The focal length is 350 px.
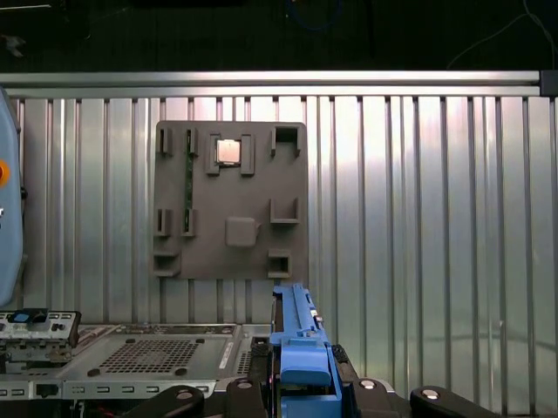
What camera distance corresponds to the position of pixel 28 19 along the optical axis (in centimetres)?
129.8

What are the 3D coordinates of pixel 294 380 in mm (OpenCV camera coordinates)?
(5, 58, 119)

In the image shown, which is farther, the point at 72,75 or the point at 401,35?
the point at 401,35

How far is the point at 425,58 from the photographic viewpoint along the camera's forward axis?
132.5 centimetres

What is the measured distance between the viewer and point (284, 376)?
0.119m

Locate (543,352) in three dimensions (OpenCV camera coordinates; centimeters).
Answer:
(37.1, 19.6, 47.8)

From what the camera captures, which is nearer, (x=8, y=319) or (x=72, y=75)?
(x=8, y=319)

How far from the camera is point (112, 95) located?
0.479 metres

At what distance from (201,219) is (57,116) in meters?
0.252

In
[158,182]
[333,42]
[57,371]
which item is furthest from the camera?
[333,42]

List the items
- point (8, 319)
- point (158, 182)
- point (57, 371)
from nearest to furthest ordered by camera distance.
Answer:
point (57, 371) → point (8, 319) → point (158, 182)

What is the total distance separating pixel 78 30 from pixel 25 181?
1130mm

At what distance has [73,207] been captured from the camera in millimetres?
476

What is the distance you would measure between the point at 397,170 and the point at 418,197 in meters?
0.049

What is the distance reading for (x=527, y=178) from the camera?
486 millimetres

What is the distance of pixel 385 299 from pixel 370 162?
7.55 inches

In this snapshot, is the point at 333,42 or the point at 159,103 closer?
the point at 159,103

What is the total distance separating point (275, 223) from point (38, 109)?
37.1 cm

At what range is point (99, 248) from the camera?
475 mm

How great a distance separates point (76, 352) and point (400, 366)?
1.333 ft

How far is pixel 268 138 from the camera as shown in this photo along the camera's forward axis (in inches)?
18.59

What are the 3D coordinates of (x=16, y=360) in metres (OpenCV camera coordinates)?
(-0.269, 0.151, 0.348)

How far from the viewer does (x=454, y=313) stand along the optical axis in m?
0.478
